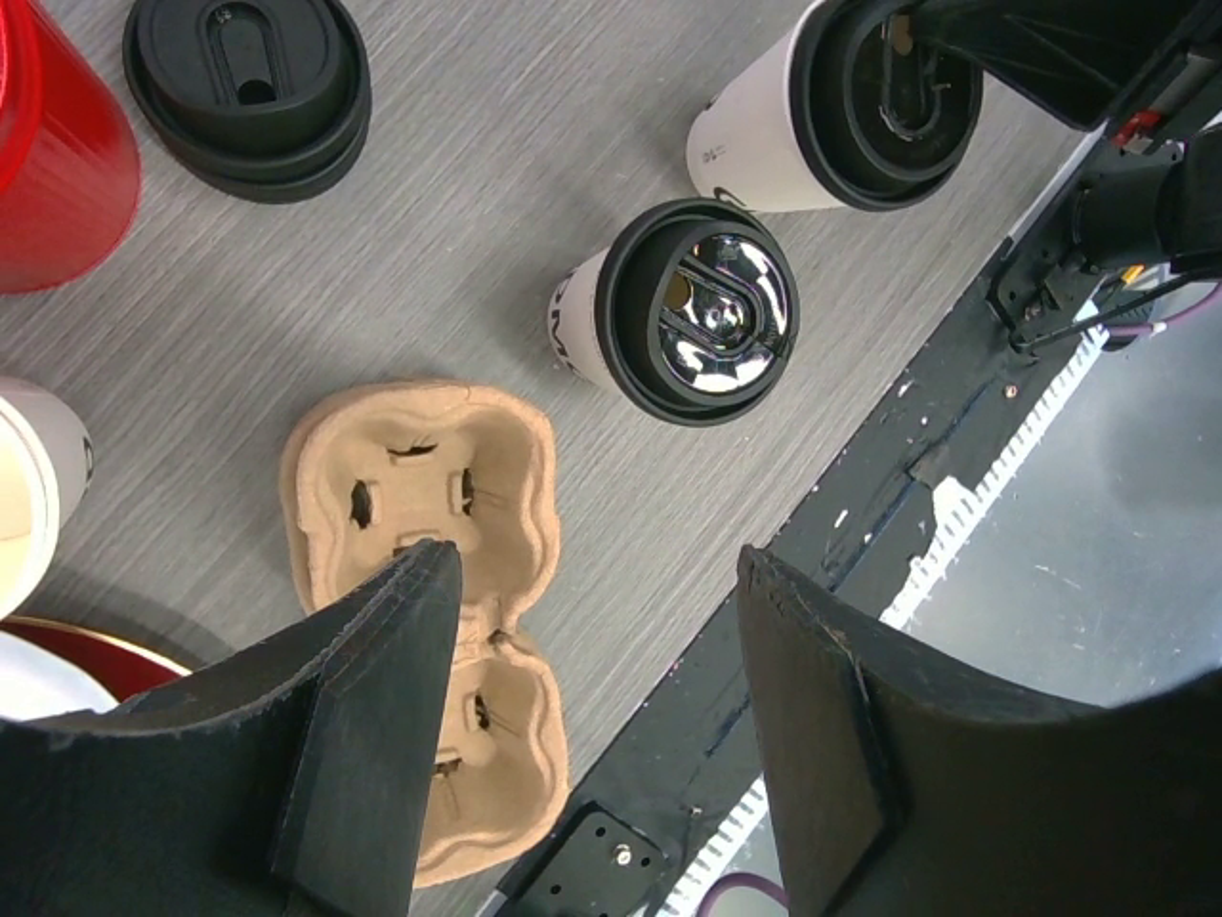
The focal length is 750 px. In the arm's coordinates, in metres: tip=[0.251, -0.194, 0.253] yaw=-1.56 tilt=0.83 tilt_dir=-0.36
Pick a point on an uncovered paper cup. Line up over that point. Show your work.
Uncovered paper cup: at (44, 440)
Going straight down, the gripper lands at: (433, 456)
Gap right in the picture ~ -0.129 m
Gap up in the picture ~ 0.015 m
Picture right, in the arm's axes = (cos(yaw), sin(yaw)) = (cos(-1.56), sin(-1.56)) = (0.011, -1.000)
Picture up, in the arm's axes = (-sin(yaw), cos(yaw)) = (1.000, 0.011)
Move = gap right * picture right + gap up * picture up = -0.129 * (0.011, -1.000) + 0.015 * (1.000, 0.011) = (0.014, 0.129) m
New position = tip + move = (0.251, -0.194) + (0.014, 0.129) = (0.265, -0.065) m
Distance to move = sqrt(0.014**2 + 0.129**2) = 0.130 m
Lined up before moving (within 0.02 m)? 0.130 >= 0.02, so no
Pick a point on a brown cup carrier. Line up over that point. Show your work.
Brown cup carrier: at (392, 467)
Going straight down, the gripper lands at: (433, 456)
Gap right in the picture ~ -0.017 m
Gap up in the picture ~ -0.004 m
Picture right, in the arm's axes = (cos(yaw), sin(yaw)) = (cos(-1.56), sin(-1.56)) = (0.011, -1.000)
Picture up, in the arm's axes = (-sin(yaw), cos(yaw)) = (1.000, 0.011)
Move = gap right * picture right + gap up * picture up = -0.017 * (0.011, -1.000) + (-0.004) * (1.000, 0.011) = (-0.004, 0.017) m
New position = tip + move = (0.251, -0.194) + (-0.004, 0.017) = (0.247, -0.177) m
Distance to move = sqrt((-0.004)**2 + 0.017**2) = 0.017 m
Lined up before moving (within 0.02 m)? 0.017 < 0.02, so yes
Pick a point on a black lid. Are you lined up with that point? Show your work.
Black lid: at (252, 86)
Going straight down, the gripper lands at: (433, 456)
Gap right in the picture ~ -0.065 m
Gap up in the picture ~ 0.146 m
Picture right, in the arm's axes = (cos(yaw), sin(yaw)) = (cos(-1.56), sin(-1.56)) = (0.011, -1.000)
Picture up, in the arm's axes = (-sin(yaw), cos(yaw)) = (1.000, 0.011)
Move = gap right * picture right + gap up * picture up = -0.065 * (0.011, -1.000) + 0.146 * (1.000, 0.011) = (0.145, 0.067) m
New position = tip + move = (0.251, -0.194) + (0.145, 0.067) = (0.396, -0.127) m
Distance to move = sqrt(0.145**2 + 0.067**2) = 0.160 m
Lined up (within 0.02 m)? 0.160 >= 0.02, so no
